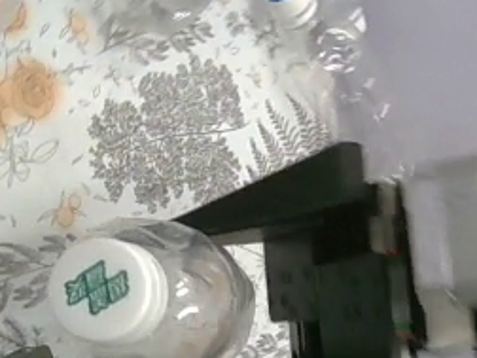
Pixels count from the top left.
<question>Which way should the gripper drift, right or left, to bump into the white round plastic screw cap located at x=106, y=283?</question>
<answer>left</answer>
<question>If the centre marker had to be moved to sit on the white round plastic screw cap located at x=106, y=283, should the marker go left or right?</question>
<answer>left</answer>
